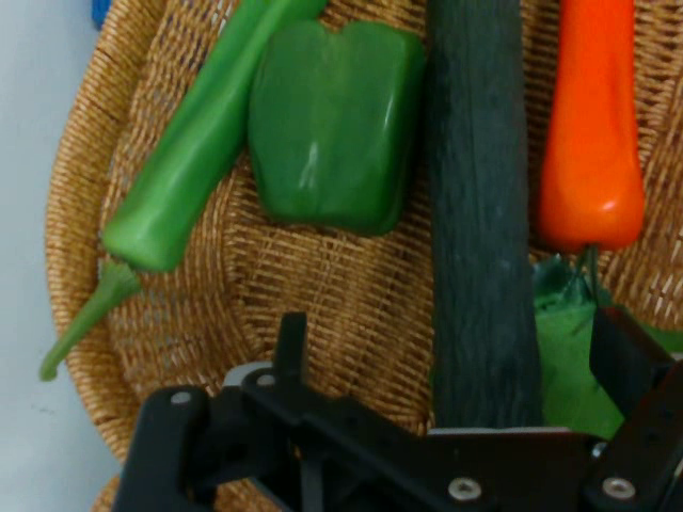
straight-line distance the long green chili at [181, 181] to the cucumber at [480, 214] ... 4.8 inches.
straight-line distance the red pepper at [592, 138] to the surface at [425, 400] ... 5.1 inches.
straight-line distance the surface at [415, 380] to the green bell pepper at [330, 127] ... 4.7 inches.
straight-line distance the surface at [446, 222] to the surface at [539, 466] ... 5.2 inches.
